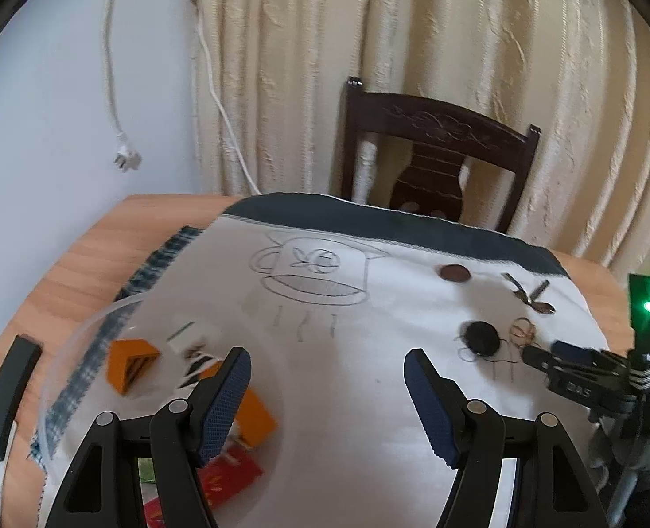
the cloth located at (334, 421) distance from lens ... 176 mm
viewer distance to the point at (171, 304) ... 244 mm
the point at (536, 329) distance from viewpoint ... 254 mm
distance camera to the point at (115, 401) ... 156 mm
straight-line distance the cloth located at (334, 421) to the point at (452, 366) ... 119 mm
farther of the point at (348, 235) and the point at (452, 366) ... the point at (348, 235)
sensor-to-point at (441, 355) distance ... 227 mm
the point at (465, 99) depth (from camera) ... 416 mm
